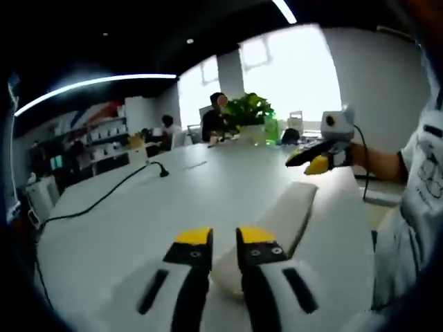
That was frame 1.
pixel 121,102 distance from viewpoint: 3.66 m
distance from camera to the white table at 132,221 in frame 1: 0.23 m
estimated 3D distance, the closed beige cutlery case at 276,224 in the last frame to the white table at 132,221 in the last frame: 0.27 m
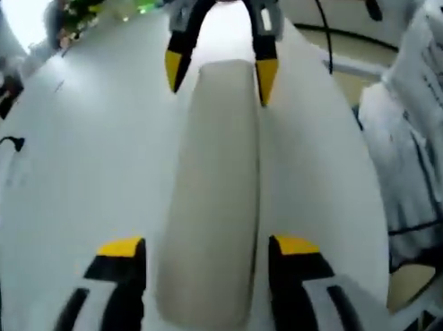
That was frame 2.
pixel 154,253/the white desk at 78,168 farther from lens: the white desk at 78,168
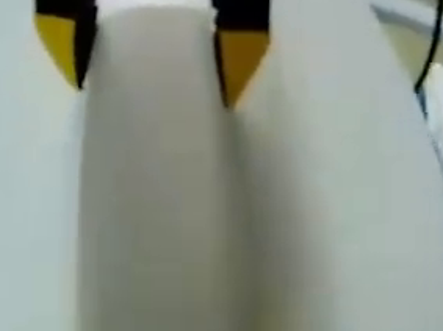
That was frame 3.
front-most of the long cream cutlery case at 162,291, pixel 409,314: the long cream cutlery case at 162,291
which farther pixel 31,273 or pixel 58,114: pixel 58,114
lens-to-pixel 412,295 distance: 0.13 m
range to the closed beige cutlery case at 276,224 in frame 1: 0.18 m
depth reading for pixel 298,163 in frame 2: 0.15 m
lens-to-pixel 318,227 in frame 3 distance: 0.14 m
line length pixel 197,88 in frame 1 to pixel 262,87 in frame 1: 1.88 m
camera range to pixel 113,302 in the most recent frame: 0.09 m
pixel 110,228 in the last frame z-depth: 0.10 m
